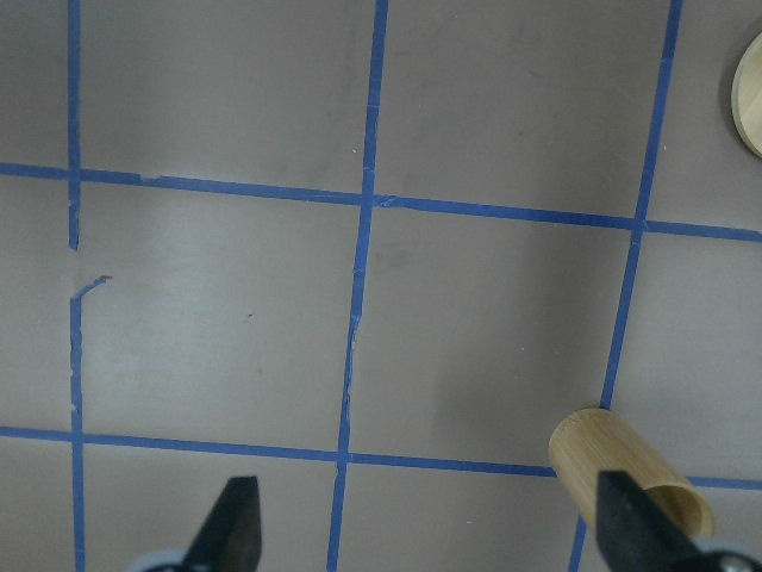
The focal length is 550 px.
The straight-line distance between the gripper tips and the cylinder located at (593,441) is 35.4 cm.
